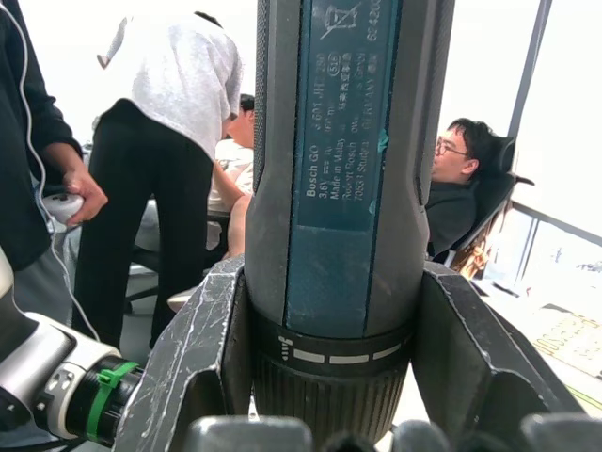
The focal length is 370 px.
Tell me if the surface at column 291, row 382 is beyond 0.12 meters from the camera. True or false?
false
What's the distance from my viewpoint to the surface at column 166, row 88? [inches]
39.0 inches
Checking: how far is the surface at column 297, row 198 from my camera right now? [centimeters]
6.3 centimeters
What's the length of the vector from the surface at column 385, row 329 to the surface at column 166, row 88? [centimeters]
107.0 centimeters
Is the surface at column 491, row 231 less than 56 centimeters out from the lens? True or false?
false
